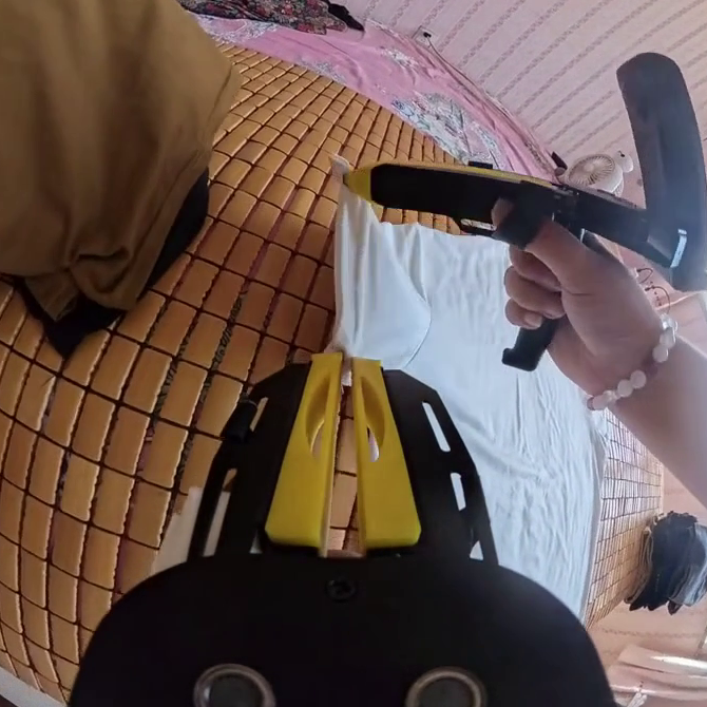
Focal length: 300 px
Range to the point at (339, 84)? Use centimeters. No need to be exact. Digits only.
Answer: 37
What's the range from the camera to the point at (163, 270)? Use centimeters. No need to be exact. Digits only.
Answer: 17
Checking: how far is the point at (214, 245) from my camera right now? Use centimeters. No need to be exact. Digits only.
Answer: 20
the depth at the point at (434, 269)? Use centimeters. No need to be exact. Digits only.
Answer: 30
please estimate depth for the point at (564, 125)
Use centimeters. No need to be exact. Digits only.
Answer: 101
How far from the camera would you say the point at (149, 333) is? Use centimeters. No need to be exact. Digits only.
Answer: 16
How far into the scene is the point at (330, 583), counting from the camera? Use centimeters. No need to be exact. Digits only.
Answer: 5
